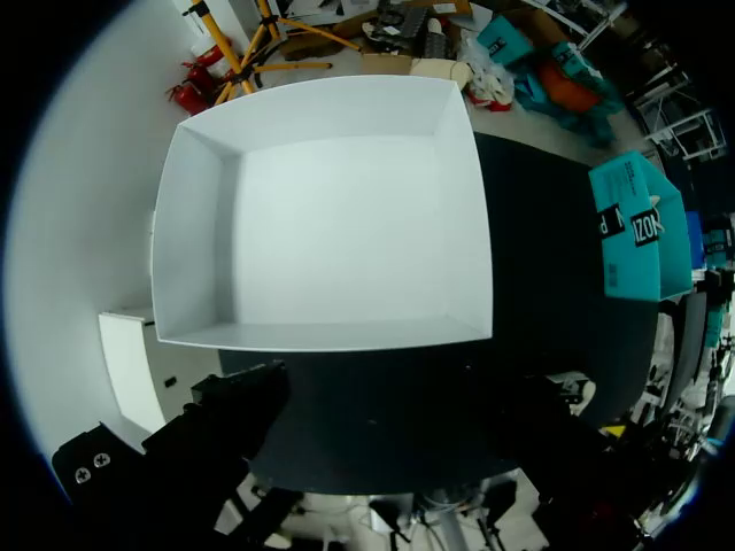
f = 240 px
Can you see whether pixel 436,331 or the white box at 334,207 is farther from the camera? Answer: I'd go with the white box at 334,207.
Taking depth into account, what's the distance between pixel 451,118 and the white box at 334,207? Answer: Around 20.7cm.
So how far away from us is pixel 361,321 in this picture? Answer: About 34.5cm from the camera.
Which is further off, pixel 451,118 or pixel 527,119? Answer: Pixel 527,119, by depth.
Between pixel 236,169 and pixel 218,127, which is nearer the lens? Answer: It's pixel 218,127.
